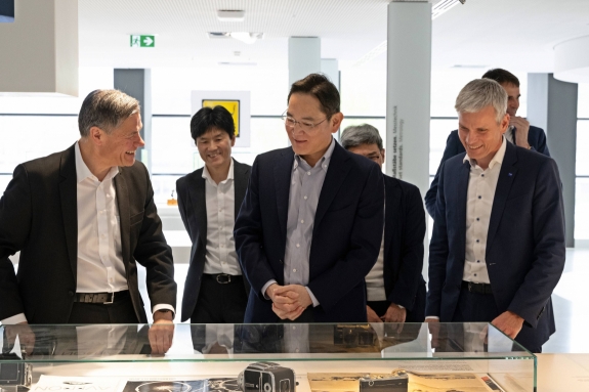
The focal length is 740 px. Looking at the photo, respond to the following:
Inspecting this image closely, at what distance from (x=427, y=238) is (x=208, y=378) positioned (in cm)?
884

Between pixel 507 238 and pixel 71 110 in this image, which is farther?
pixel 71 110

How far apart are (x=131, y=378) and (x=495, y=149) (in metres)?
1.95

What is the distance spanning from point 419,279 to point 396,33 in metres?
5.92

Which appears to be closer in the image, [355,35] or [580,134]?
[355,35]

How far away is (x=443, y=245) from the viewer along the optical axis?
3.59m

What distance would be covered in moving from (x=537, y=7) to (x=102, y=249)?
7954mm

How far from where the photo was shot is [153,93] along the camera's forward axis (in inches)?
701

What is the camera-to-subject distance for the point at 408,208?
12.5 ft

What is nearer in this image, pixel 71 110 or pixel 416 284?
pixel 416 284

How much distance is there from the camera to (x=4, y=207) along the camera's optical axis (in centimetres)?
305

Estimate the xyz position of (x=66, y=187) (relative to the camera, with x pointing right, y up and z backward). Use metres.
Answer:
(-0.95, 0.03, -3.09)

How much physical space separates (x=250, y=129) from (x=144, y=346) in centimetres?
1448

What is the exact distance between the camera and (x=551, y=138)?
16.8 m

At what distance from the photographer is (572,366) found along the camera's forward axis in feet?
9.09

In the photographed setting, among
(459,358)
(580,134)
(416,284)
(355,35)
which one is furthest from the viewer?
(580,134)

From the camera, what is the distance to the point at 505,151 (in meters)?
3.36

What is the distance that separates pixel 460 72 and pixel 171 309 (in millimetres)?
15667

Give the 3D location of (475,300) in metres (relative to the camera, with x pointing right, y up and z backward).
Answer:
(0.83, -0.48, -3.35)

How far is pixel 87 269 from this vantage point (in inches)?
122

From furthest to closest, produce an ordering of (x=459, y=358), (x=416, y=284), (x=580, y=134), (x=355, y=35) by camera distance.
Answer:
(x=580, y=134) → (x=355, y=35) → (x=416, y=284) → (x=459, y=358)

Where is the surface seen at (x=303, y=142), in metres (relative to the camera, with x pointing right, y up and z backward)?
(0.04, 0.22, -3.11)

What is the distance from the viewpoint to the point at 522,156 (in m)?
3.33
